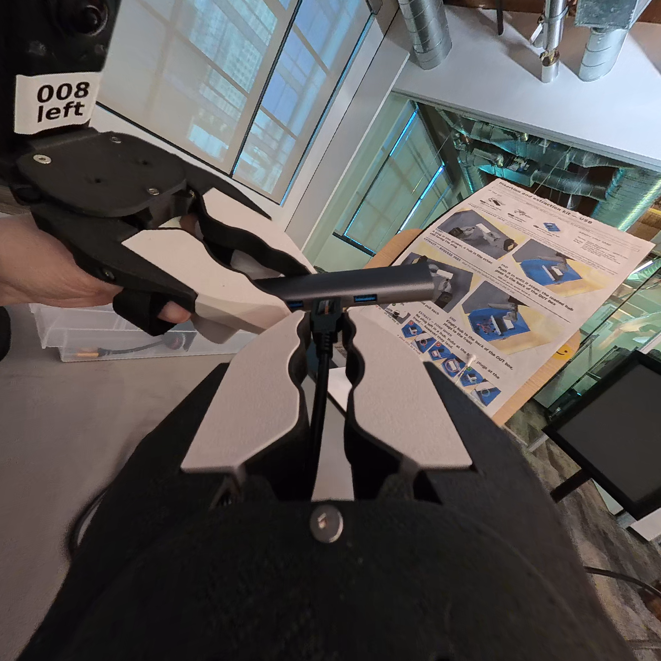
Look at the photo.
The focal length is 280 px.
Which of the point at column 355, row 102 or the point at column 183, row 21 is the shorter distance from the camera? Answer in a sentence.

In this photo, of the point at column 355, row 102 and the point at column 183, row 21, the one closer to the camera is the point at column 183, row 21.

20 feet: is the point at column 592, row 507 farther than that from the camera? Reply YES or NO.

NO

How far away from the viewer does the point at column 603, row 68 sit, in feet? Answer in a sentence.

The distance between the lens and the point at column 603, row 68 is 6.4 feet.

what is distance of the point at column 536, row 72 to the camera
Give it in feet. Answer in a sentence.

The point at column 536, row 72 has a depth from the camera of 7.4 feet.

